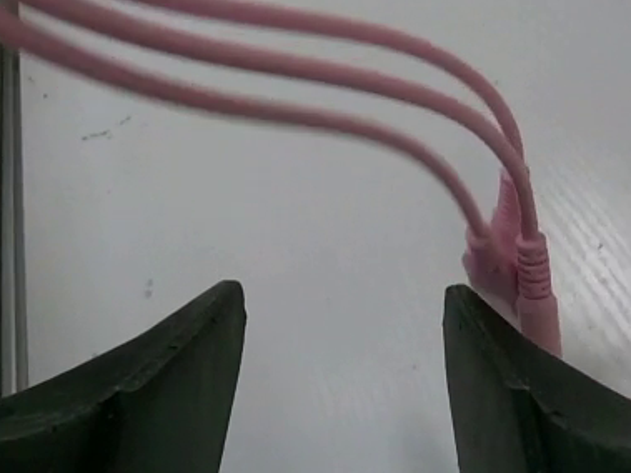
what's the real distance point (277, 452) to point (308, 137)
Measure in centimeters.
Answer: Approximately 13 cm
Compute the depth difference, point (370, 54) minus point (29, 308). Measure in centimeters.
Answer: Approximately -7 cm
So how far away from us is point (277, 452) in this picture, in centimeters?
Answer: Approximately 23 cm
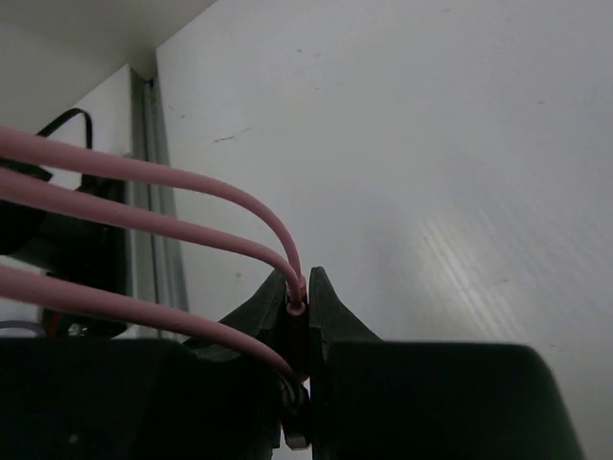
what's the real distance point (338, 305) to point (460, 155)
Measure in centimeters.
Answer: Approximately 16 cm
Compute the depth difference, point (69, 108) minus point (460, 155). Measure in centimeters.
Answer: Approximately 31 cm
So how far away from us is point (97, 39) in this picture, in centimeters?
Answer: Approximately 48 cm
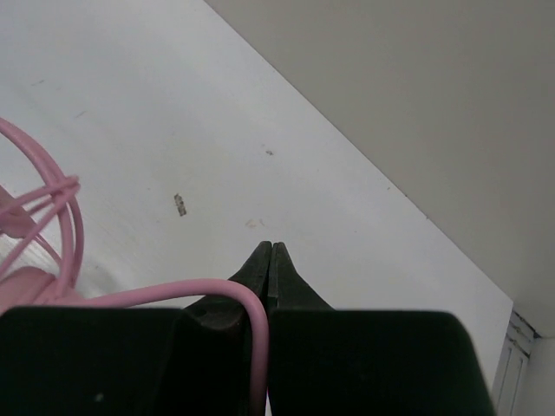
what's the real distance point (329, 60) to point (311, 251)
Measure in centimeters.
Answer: Approximately 30 cm
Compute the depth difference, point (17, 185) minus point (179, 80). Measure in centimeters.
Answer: Approximately -14 cm
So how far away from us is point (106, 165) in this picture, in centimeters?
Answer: Approximately 43 cm
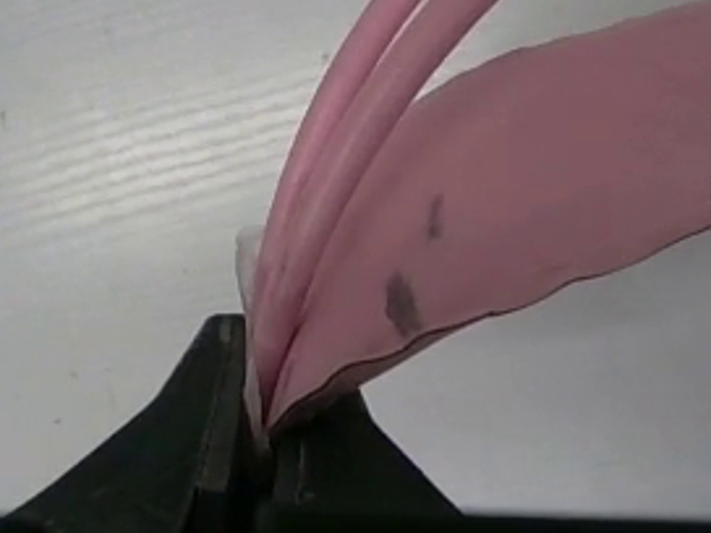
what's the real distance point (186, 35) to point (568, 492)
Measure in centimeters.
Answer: Approximately 21 cm
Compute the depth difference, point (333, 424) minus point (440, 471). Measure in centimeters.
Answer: Approximately -26 cm
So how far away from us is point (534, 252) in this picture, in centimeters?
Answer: Approximately 10 cm
